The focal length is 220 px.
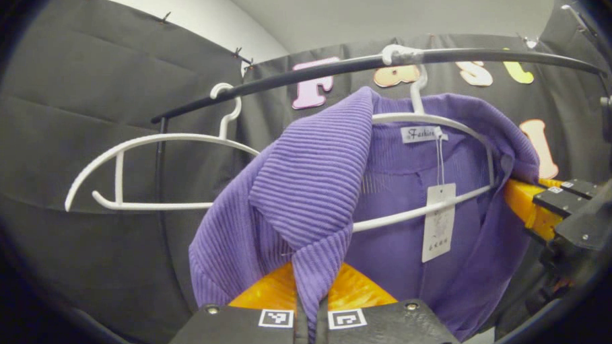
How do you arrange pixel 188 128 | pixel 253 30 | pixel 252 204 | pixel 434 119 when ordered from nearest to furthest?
1. pixel 252 204
2. pixel 434 119
3. pixel 188 128
4. pixel 253 30

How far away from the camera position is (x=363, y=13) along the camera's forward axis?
1624mm

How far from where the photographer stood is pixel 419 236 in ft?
0.624

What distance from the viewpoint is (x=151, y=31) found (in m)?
0.688

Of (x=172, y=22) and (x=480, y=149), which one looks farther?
(x=172, y=22)

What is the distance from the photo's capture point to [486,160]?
0.606 ft

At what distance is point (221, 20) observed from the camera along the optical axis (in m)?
1.352

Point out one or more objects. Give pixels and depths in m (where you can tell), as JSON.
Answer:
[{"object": "purple knit sweater", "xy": [391, 254], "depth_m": 0.186}, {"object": "rail", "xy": [481, 56]}]

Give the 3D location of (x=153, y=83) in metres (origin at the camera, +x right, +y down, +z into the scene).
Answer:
(-0.737, -0.451, 0.752)

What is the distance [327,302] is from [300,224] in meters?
0.049

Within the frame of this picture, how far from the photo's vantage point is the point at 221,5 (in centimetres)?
133.1

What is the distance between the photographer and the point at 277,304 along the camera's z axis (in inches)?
3.37

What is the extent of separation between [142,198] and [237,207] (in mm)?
882

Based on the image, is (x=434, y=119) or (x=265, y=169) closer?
(x=265, y=169)

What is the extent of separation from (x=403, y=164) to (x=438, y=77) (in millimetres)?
845

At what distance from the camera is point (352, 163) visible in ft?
0.376

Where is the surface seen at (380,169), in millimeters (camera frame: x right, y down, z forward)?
(68, -2, 190)
